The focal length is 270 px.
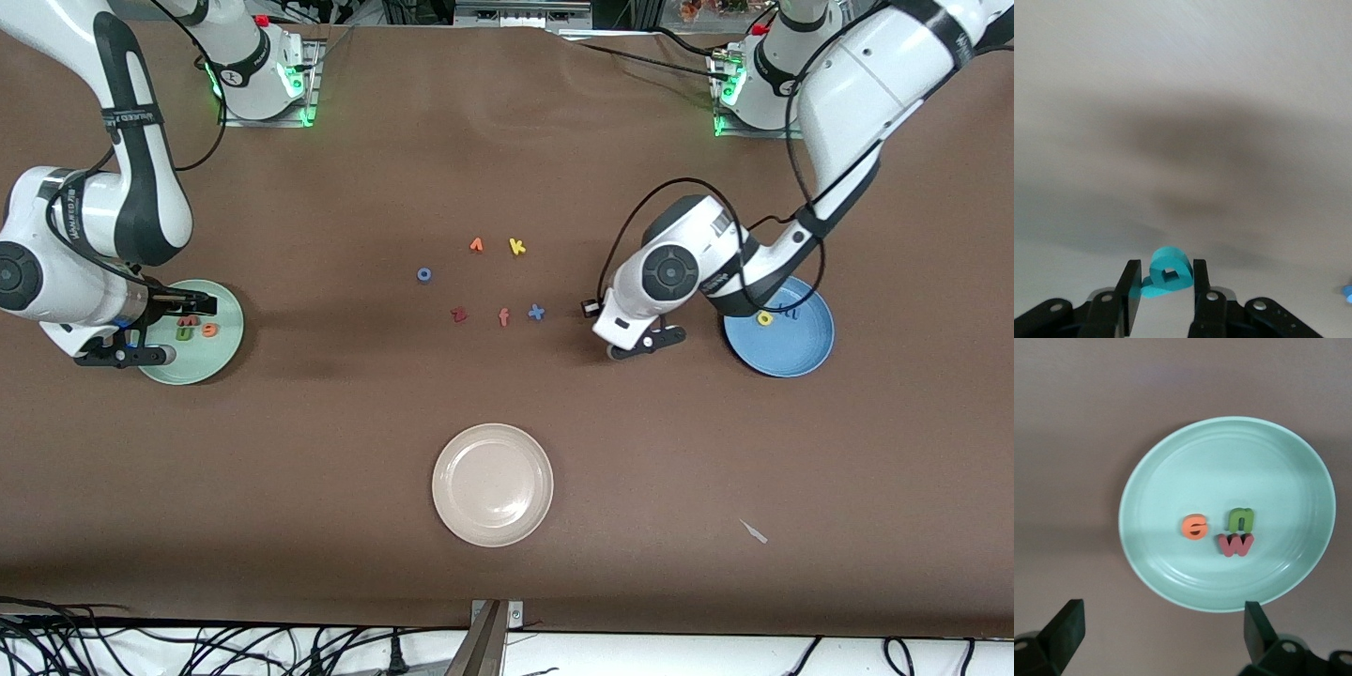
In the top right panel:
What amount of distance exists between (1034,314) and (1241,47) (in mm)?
149

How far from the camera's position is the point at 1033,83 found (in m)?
0.15

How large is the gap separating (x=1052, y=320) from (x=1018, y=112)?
0.367 ft

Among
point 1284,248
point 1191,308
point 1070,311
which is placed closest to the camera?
point 1070,311

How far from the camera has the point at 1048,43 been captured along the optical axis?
14.0 centimetres

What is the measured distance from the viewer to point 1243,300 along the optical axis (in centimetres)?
19.6

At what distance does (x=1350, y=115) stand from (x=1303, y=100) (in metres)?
0.03

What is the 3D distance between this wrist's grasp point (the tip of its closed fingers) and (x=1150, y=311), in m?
0.06

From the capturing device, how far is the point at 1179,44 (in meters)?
0.14

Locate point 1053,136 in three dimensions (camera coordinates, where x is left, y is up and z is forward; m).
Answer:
(0.075, 0.019, 0.157)

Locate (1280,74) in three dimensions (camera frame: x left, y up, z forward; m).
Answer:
(-0.050, 0.049, 0.141)

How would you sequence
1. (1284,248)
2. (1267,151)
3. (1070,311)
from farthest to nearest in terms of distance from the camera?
(1284,248)
(1267,151)
(1070,311)

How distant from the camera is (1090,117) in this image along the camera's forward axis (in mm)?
153

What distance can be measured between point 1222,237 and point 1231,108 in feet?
0.27

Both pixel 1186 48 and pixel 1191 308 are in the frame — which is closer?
pixel 1186 48

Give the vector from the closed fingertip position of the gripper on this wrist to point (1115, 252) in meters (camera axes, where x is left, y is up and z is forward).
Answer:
(0.035, 0.007, 0.021)

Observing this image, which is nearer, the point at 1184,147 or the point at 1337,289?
the point at 1184,147

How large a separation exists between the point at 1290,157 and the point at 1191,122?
0.06 metres

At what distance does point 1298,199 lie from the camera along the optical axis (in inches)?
6.53

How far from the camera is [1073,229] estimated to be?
0.18m

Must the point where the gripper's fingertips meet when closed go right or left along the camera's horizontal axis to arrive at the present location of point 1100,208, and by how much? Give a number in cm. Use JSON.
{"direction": "left", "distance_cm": 4.2}

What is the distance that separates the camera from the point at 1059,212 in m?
0.17

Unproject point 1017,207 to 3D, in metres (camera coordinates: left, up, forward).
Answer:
(0.107, -0.025, 0.175)

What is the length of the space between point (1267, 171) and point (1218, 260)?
7.0cm

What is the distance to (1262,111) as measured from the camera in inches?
5.83

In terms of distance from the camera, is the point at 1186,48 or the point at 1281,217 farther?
the point at 1281,217

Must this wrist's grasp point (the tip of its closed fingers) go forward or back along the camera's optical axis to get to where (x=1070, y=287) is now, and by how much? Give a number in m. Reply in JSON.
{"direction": "forward", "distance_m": 0.034}
